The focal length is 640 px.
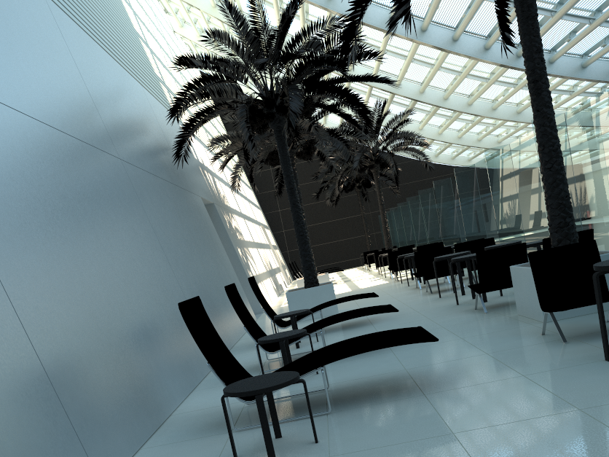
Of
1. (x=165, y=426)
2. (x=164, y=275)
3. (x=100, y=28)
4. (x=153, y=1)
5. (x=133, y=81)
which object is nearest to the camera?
(x=165, y=426)

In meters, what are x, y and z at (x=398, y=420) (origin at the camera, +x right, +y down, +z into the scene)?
(0.69, 1.40, 4.51)

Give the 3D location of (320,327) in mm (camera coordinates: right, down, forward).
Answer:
(201, 1210, 7700)

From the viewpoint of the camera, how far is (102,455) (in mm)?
4461

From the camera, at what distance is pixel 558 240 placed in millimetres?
7799

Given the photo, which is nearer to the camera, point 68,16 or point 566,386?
point 566,386

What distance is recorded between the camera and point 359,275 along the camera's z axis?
27.1 m

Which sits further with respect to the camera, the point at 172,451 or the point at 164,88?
the point at 164,88

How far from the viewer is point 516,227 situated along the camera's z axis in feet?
42.6

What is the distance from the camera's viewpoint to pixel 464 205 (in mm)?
15862

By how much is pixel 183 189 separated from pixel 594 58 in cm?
1239

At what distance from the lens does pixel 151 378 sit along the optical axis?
6.27 meters

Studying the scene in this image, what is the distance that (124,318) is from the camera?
6.34 metres

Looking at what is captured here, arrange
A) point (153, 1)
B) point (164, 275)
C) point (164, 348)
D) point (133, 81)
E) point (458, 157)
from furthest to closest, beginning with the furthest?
point (458, 157) > point (153, 1) > point (133, 81) > point (164, 275) > point (164, 348)

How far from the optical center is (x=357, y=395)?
18.3 ft

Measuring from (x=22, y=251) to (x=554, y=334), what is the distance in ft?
16.7

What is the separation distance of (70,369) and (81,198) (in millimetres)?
2659

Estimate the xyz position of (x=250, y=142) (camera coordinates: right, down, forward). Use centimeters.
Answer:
(-97, -152, 1189)

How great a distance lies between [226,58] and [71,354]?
11.0m

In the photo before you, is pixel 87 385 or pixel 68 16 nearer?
pixel 87 385

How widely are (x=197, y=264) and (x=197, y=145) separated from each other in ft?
31.0

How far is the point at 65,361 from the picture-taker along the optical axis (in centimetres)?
464

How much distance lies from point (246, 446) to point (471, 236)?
12183mm
